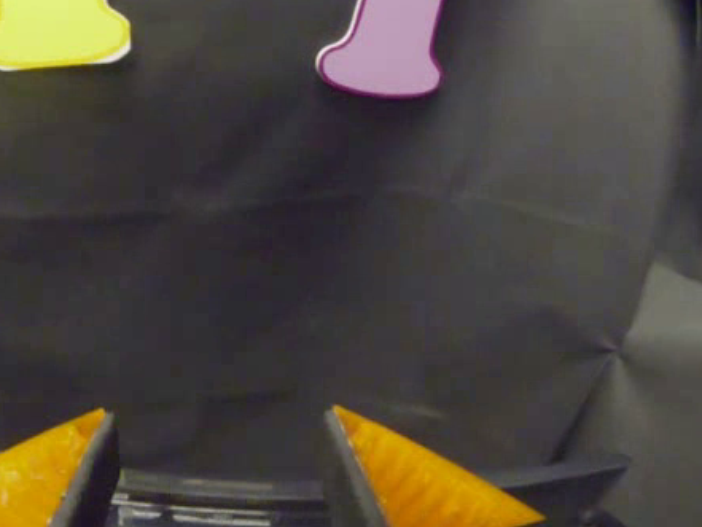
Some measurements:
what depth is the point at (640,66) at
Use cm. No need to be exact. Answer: 44 centimeters.
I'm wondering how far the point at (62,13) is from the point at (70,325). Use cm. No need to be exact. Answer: 41 centimeters.
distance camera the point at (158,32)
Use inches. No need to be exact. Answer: 16 inches.
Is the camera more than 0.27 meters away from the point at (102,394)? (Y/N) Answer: Y.
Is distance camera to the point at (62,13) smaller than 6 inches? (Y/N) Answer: N.
